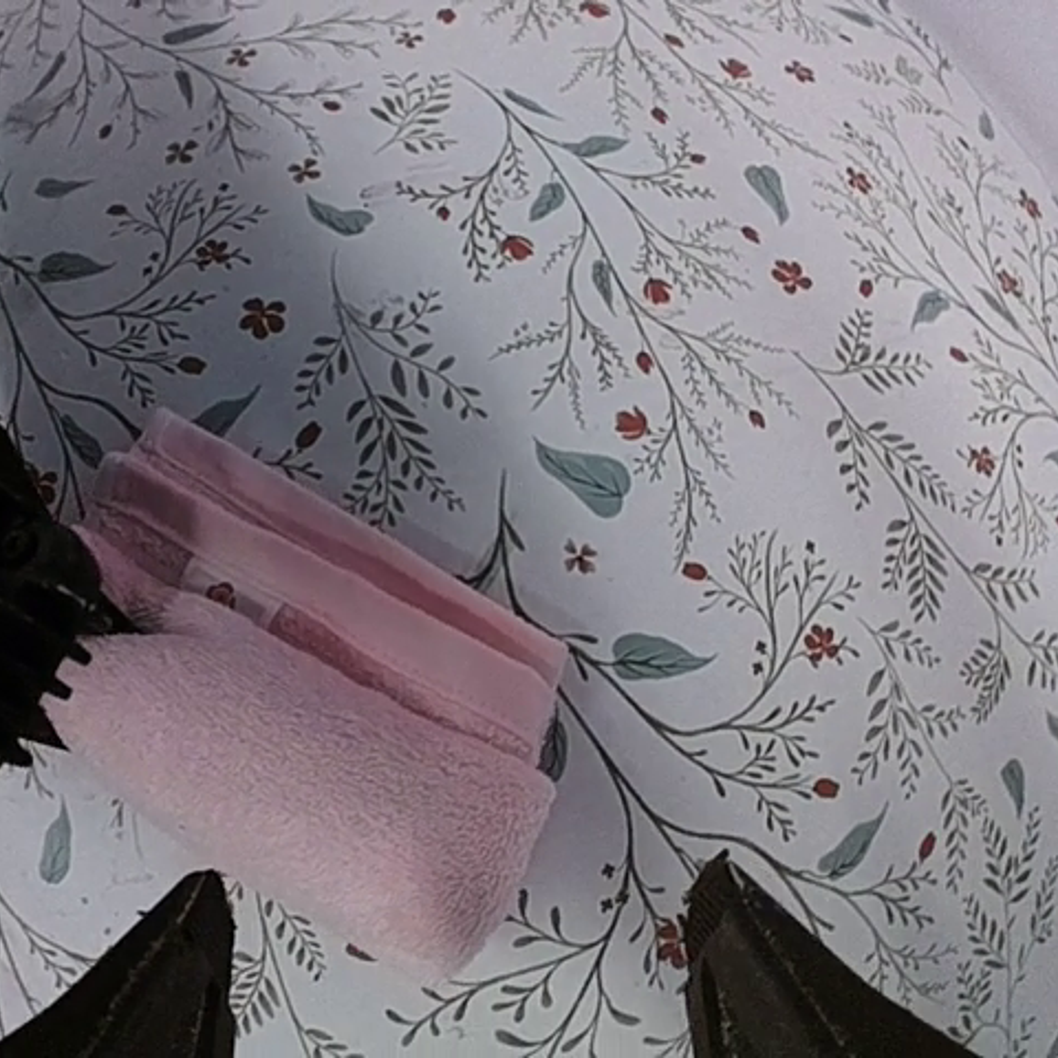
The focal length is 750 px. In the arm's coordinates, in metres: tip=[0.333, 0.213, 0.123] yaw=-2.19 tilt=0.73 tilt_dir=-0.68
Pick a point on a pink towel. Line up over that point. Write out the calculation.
Pink towel: at (331, 715)
Going straight down, the gripper lands at: (445, 850)
Gap right in the picture ≈ -0.024 m
Gap up in the picture ≈ 0.029 m
Picture right, in the arm's axes = (cos(yaw), sin(yaw)) = (cos(-2.19), sin(-2.19)) = (-0.580, -0.814)
Picture up, in the arm's axes = (-sin(yaw), cos(yaw)) = (0.814, -0.580)
Move = gap right × picture right + gap up × picture up = -0.024 × (-0.580, -0.814) + 0.029 × (0.814, -0.580) = (0.038, 0.003) m
New position = tip + move = (0.333, 0.213) + (0.038, 0.003) = (0.371, 0.216) m
Length of the move = √(0.038² + 0.003²) = 0.038 m
Lined up to begin with (within 0.02 m)? 0.038 ≥ 0.02, so no
